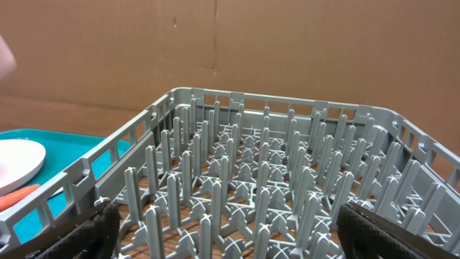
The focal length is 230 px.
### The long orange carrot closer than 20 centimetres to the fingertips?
no

